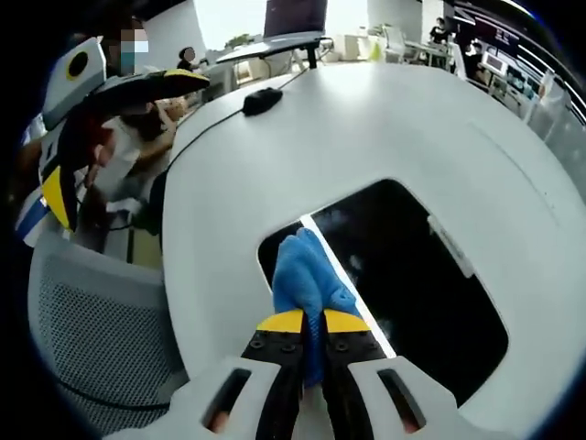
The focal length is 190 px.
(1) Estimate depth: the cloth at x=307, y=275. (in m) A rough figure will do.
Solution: I'd estimate 0.12 m.
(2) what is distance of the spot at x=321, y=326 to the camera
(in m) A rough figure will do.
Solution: The spot at x=321, y=326 sits about 0.10 m away.
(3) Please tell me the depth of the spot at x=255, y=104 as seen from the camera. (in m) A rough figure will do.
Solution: Looks like 0.31 m.
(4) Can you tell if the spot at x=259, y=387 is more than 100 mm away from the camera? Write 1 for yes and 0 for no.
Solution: 0
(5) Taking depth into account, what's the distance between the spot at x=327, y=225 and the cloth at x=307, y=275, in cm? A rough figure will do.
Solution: approx 6 cm
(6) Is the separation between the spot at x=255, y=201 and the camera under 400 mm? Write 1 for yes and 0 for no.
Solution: 1
